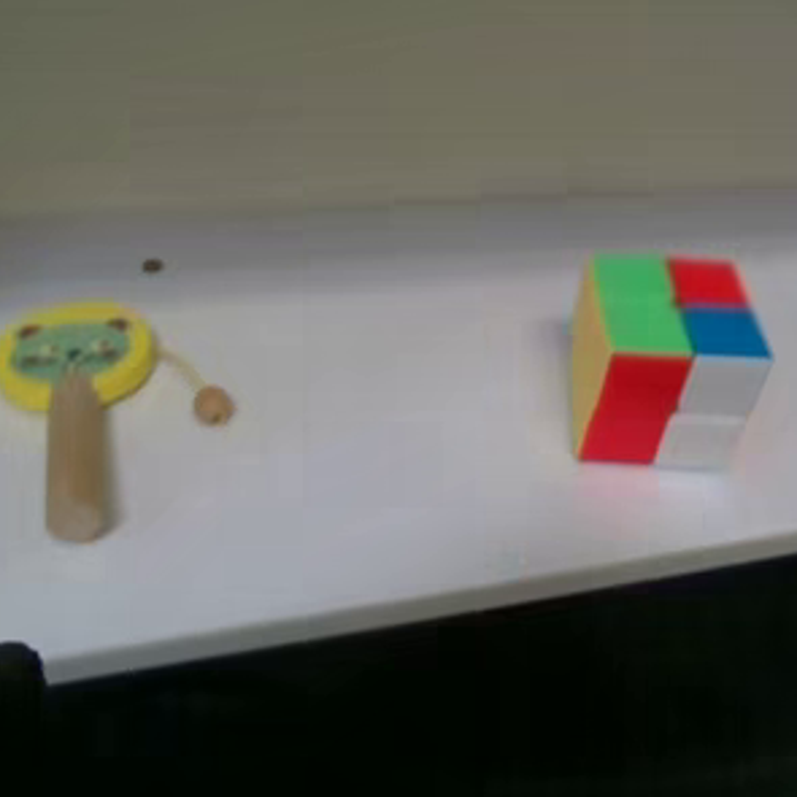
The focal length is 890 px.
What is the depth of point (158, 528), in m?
0.26
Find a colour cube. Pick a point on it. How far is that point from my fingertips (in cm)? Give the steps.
Where the fingertips would meet: at (473, 669), depth ≈ 9.9 cm
Colour cube: at (671, 349), depth ≈ 26.0 cm
Forward = object depth - fingertip depth = 26.0 - 9.9 = 16.1 cm
Right of the fingertips ≈ 5.9 cm
Down from the fingertips ≈ -4.4 cm
Total distance = √(forward² + right² + down²) = √(16.1² + 5.9² + (-4.4)²) = 17.7 cm
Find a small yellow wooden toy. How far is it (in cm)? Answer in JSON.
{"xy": [76, 357], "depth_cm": 28.9}
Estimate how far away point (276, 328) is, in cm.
32.6
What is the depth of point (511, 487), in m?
0.28
